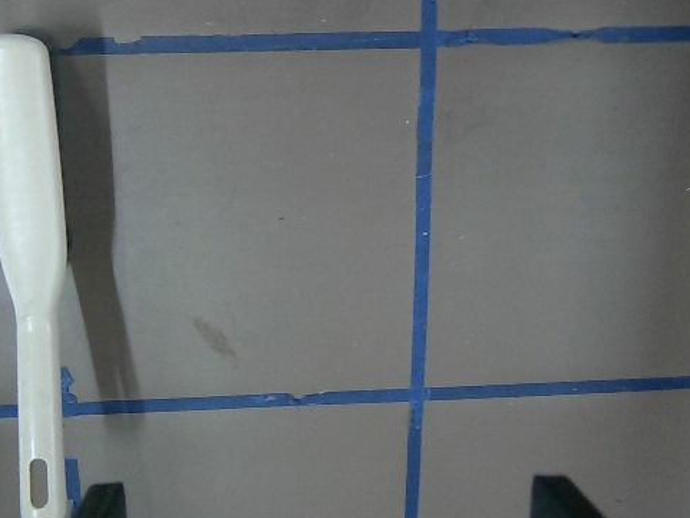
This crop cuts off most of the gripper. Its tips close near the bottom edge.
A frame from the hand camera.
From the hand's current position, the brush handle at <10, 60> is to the left.
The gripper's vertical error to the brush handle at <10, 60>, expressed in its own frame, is 13.7 centimeters up.
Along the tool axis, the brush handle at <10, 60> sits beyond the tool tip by 20.6 centimeters.
